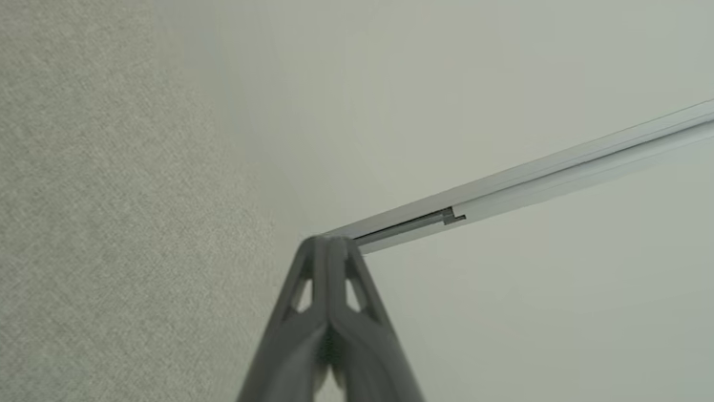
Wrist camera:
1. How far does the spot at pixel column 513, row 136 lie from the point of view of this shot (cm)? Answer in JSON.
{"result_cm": 68.3}
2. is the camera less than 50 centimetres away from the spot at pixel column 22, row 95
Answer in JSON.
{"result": true}
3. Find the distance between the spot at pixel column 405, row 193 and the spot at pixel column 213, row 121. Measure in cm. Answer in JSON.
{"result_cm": 42.3}
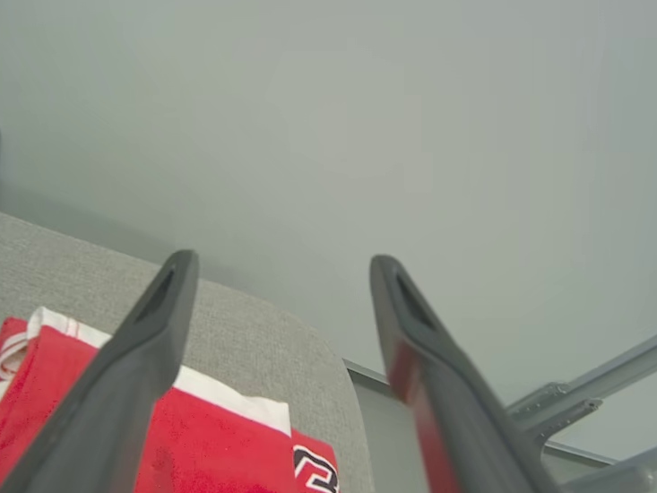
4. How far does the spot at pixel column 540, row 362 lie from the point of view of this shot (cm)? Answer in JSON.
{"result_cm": 89.6}
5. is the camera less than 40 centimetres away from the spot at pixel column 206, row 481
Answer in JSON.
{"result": true}
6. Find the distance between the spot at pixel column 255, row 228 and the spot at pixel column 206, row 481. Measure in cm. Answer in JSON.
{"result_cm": 42.7}
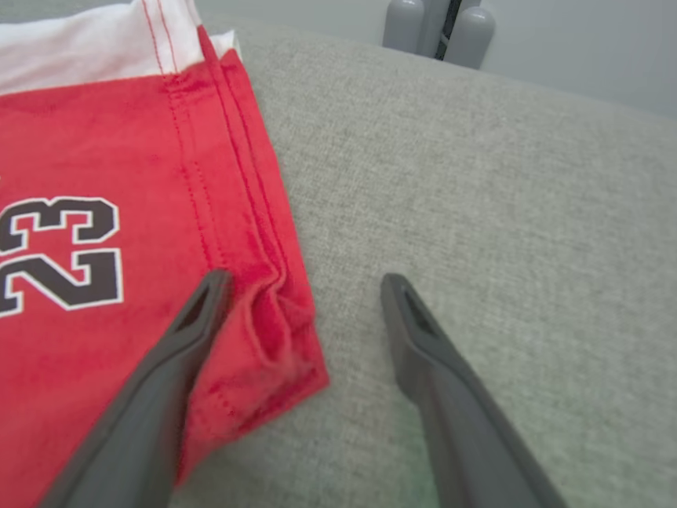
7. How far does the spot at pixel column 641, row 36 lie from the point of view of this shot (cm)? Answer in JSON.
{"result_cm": 35.5}
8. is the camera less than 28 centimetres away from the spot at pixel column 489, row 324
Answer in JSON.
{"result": true}
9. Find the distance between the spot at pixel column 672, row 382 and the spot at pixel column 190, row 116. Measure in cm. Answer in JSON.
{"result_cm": 18.4}
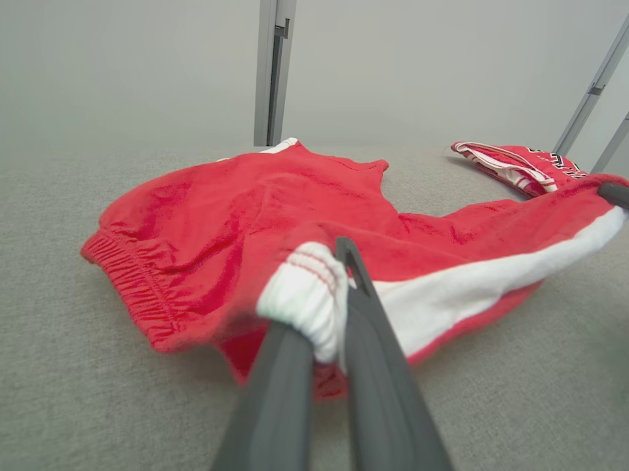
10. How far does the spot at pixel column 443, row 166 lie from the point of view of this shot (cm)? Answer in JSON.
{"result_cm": 45.5}
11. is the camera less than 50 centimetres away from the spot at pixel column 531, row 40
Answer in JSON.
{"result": false}
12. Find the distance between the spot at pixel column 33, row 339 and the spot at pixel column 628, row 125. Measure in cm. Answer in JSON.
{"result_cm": 152.4}
